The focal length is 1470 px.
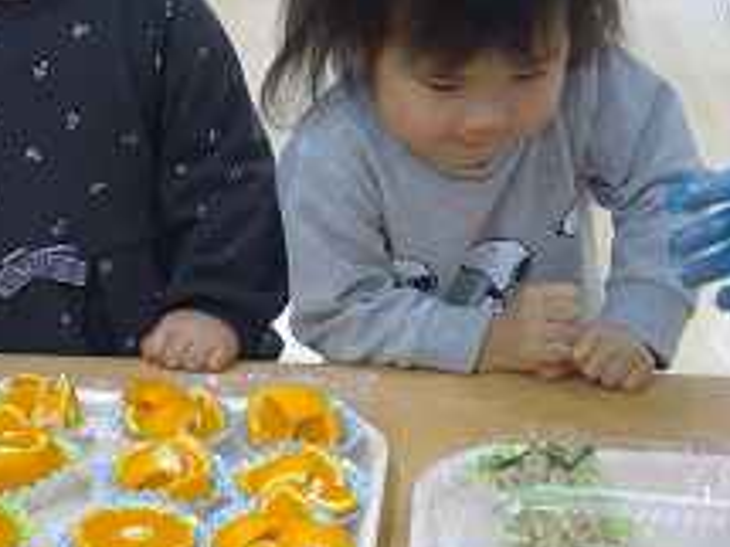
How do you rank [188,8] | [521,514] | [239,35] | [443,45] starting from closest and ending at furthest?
[521,514] → [443,45] → [188,8] → [239,35]

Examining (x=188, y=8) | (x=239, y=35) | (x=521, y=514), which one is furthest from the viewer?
(x=239, y=35)

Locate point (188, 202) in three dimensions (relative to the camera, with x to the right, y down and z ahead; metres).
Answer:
(-0.17, -0.07, 1.39)

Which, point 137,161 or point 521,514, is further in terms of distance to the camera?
point 137,161

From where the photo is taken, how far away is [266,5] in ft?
15.3

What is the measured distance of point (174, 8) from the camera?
1.42 m

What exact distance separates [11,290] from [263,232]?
250mm

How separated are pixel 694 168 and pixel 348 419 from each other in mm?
455

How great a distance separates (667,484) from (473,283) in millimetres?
356

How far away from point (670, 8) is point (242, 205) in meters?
3.63

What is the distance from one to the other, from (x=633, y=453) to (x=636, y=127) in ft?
1.24

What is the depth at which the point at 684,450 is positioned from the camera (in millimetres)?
1124

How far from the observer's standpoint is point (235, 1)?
4706 millimetres

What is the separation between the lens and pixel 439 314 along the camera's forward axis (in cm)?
124

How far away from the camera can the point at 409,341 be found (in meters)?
1.24

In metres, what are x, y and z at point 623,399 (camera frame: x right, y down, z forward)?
(0.19, 0.10, 1.20)

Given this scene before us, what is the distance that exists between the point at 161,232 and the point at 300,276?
20cm

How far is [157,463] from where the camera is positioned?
1.05 meters

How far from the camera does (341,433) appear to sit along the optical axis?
1114mm

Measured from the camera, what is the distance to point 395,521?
41.5 inches

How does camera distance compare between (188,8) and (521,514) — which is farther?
(188,8)

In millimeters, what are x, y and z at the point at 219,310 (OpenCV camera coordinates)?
(-131, 34, 1318)
